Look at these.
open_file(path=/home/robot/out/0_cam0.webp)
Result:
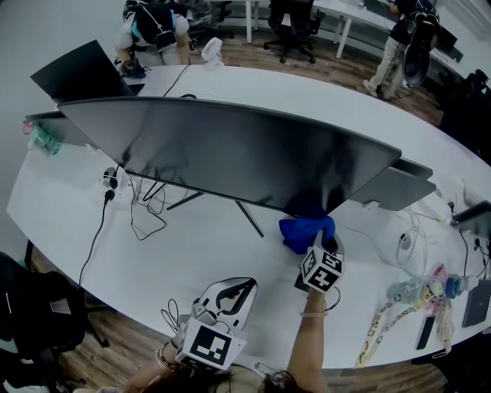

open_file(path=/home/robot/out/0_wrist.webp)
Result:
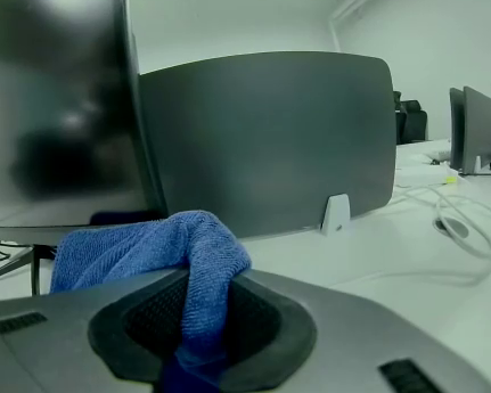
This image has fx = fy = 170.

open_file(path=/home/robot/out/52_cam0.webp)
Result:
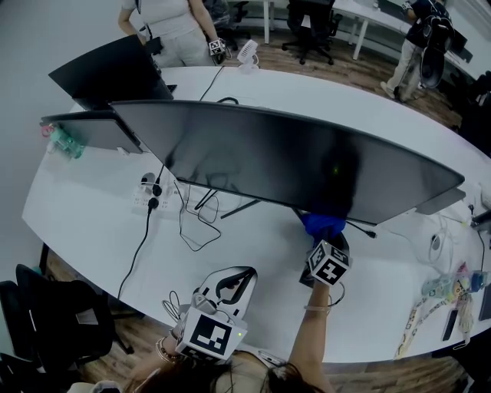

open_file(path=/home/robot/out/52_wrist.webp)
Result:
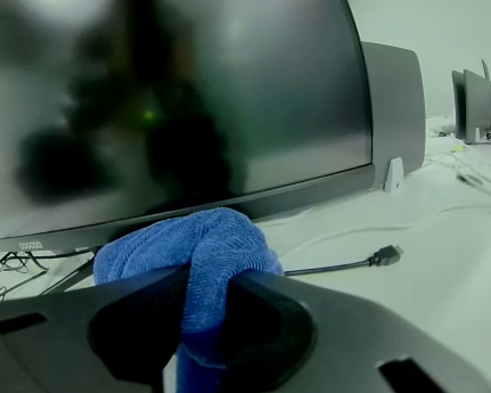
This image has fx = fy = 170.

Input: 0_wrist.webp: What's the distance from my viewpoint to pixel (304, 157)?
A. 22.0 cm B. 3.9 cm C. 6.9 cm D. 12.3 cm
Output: A.
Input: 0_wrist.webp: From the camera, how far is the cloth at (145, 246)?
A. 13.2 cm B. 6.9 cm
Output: B.
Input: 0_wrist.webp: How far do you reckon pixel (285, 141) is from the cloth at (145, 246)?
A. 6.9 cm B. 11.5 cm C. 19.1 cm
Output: C.
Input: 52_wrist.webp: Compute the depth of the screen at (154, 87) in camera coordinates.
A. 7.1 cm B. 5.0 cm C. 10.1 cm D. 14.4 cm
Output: A.
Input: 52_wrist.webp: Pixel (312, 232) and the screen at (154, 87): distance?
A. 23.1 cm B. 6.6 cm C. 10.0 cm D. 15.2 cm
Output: A.
